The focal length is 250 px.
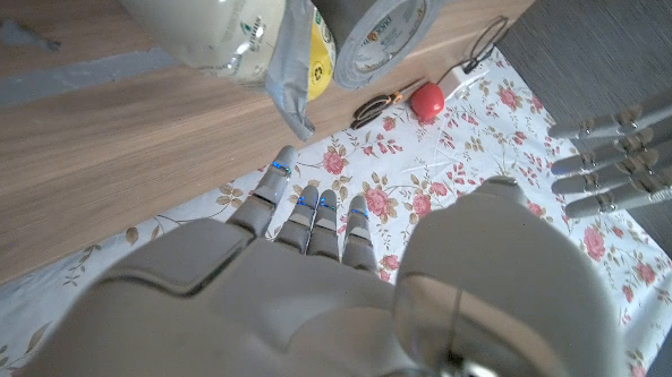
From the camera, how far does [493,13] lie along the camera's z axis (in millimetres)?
500

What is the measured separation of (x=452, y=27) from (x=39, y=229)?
0.608 meters

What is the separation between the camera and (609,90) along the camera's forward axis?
147.1 cm

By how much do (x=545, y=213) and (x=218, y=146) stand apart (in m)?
0.800

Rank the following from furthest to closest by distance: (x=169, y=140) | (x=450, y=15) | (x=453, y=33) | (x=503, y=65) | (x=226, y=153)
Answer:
(x=503, y=65)
(x=453, y=33)
(x=450, y=15)
(x=226, y=153)
(x=169, y=140)

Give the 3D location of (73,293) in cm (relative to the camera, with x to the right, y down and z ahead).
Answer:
(-34.4, 12.7, 31.5)

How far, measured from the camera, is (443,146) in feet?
2.079

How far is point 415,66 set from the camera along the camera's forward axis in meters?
0.489

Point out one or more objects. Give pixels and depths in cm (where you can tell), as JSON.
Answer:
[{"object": "scissors", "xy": [376, 103], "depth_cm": 50.8}, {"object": "charging cable", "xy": [478, 53]}]

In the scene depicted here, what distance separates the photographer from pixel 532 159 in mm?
741

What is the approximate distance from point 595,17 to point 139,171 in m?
2.085

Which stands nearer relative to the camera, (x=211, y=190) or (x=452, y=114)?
(x=211, y=190)

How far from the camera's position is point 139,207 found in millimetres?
324

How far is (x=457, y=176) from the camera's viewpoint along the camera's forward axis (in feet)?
2.006

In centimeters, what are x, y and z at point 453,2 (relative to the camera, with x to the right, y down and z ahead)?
(16.6, -24.3, 36.8)

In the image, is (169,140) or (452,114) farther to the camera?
(452,114)

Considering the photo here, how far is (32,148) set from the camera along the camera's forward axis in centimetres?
17.7

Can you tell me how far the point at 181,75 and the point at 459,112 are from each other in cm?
69.0
